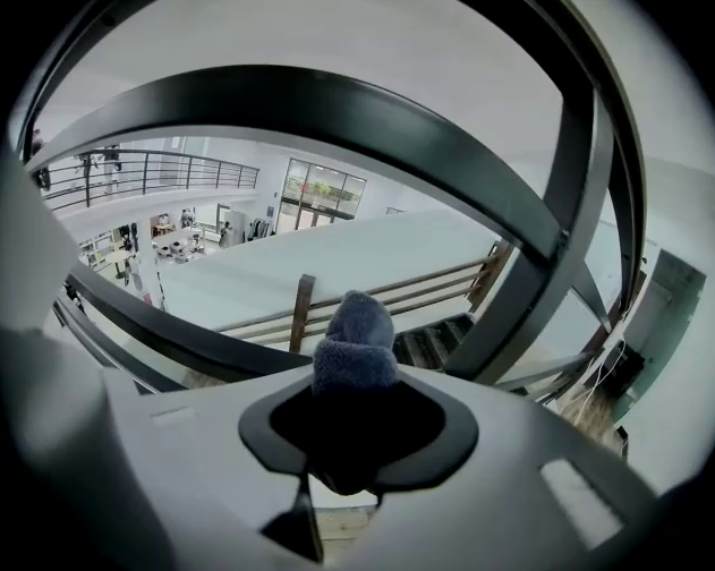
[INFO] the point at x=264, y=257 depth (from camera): 1.59 m.
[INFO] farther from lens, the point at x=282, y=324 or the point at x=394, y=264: The point at x=282, y=324.
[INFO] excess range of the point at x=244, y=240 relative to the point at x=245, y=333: 5.26 m.
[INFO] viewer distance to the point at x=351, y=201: 7.12 m.
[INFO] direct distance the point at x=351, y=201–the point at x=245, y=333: 6.85 m.
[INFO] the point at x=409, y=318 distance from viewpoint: 1.95 m.
